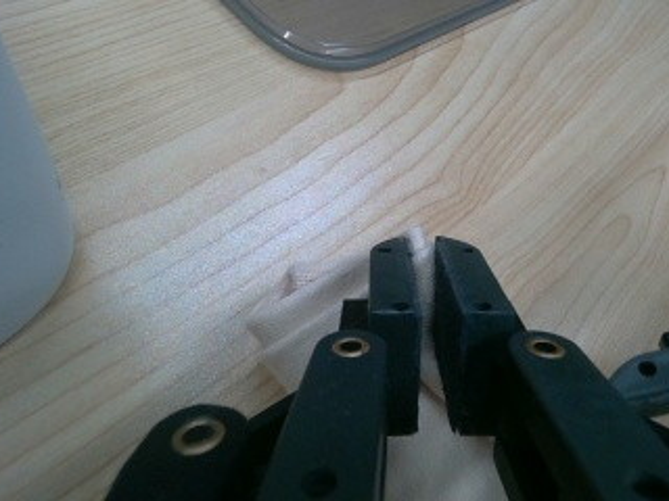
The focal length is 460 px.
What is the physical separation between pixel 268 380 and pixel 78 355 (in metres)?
0.05

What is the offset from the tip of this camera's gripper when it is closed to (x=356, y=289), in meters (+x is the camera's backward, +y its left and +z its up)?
(-0.015, 0.014, -0.003)

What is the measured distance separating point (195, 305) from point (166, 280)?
0.036 feet

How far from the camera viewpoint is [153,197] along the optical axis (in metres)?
0.14

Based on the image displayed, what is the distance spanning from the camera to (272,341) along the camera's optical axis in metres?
0.12

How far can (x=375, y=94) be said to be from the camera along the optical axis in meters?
0.19

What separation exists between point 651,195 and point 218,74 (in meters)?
0.20

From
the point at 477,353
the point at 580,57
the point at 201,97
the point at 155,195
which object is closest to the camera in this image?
the point at 477,353

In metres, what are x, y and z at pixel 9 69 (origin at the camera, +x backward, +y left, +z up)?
(-0.080, 0.053, 0.030)

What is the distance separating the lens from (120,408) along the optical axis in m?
0.11

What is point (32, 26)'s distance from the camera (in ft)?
0.54

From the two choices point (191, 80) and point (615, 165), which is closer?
point (191, 80)

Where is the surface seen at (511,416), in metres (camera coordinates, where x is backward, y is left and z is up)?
(-0.069, -0.028, -0.026)

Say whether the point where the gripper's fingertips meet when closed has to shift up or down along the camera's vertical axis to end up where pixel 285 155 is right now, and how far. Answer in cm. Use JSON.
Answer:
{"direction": "up", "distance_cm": 4.1}

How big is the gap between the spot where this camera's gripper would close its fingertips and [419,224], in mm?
51

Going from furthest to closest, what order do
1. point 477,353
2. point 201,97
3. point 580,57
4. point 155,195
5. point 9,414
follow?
point 580,57
point 201,97
point 155,195
point 9,414
point 477,353

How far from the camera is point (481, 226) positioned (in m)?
0.17

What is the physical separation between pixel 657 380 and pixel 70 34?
199mm

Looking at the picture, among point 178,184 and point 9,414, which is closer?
point 9,414

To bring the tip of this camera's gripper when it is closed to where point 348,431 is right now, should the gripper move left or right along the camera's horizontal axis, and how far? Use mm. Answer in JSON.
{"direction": "left", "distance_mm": 19}

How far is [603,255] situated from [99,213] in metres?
0.18

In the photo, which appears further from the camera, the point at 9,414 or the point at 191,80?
the point at 191,80

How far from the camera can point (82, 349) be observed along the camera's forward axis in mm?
118

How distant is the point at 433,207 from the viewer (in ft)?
0.54

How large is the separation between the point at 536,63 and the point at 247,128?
158 millimetres

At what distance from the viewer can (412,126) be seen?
0.18 m

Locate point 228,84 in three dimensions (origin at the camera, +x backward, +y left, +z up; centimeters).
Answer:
(-17.2, 3.9, 6.1)
